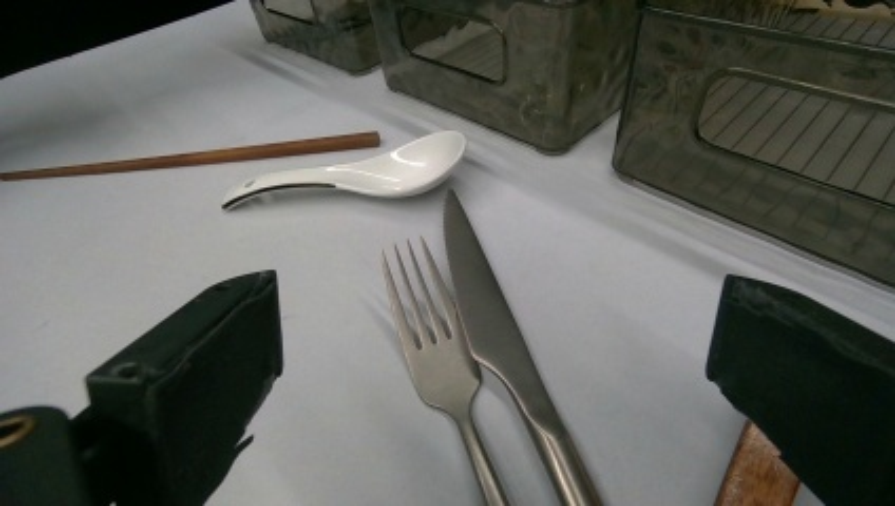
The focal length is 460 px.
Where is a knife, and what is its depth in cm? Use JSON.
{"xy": [499, 346], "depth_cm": 16.2}
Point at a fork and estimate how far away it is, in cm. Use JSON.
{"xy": [446, 374], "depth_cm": 15.9}
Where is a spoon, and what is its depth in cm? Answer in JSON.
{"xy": [402, 173], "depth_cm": 22.6}
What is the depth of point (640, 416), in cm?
14.2
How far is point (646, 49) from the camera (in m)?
0.18
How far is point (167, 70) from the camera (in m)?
0.40
